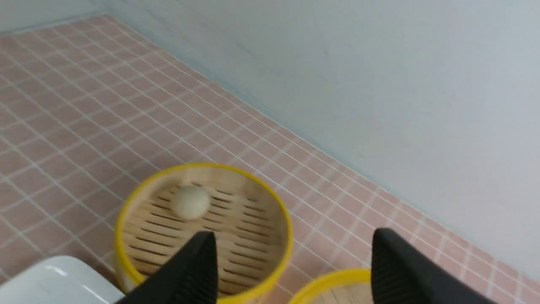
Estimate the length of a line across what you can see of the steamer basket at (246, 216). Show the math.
Physical size ≈ 22.5 cm
Edge pixels: (117, 221), (292, 243)
Size in the image = sqrt((292 - 117)^2 + (243 - 221)^2) = 176 px
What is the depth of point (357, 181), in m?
0.744
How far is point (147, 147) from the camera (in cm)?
66.6
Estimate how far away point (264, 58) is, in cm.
75.2
